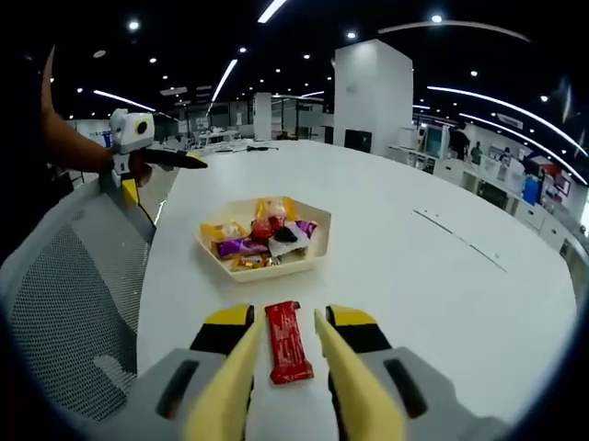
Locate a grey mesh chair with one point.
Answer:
(74, 303)

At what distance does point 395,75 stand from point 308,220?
11.195ft

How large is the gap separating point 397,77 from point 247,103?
4.922 meters

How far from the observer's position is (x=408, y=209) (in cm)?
42.6

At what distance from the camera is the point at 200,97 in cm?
502.9

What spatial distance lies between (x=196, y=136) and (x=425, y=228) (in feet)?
20.779

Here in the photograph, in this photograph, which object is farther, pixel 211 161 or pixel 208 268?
pixel 211 161

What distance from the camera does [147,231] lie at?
325 millimetres

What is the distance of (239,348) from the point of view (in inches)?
2.50

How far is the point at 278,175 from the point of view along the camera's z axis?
650 mm

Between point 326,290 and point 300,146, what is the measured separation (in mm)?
1320

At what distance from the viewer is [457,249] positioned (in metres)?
0.276

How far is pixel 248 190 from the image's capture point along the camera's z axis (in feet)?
1.691

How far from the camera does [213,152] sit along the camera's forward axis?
1.167 meters

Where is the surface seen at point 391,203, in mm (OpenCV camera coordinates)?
(261, -50, 457)

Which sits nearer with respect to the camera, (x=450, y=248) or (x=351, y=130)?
(x=450, y=248)

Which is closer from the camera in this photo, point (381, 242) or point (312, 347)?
point (312, 347)

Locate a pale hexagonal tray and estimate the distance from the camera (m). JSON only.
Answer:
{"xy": [308, 260], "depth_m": 0.221}

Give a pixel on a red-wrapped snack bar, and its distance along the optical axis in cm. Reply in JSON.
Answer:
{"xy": [289, 342], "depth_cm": 14.9}

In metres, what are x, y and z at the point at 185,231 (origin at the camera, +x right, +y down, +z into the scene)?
(-0.202, 0.018, 0.330)
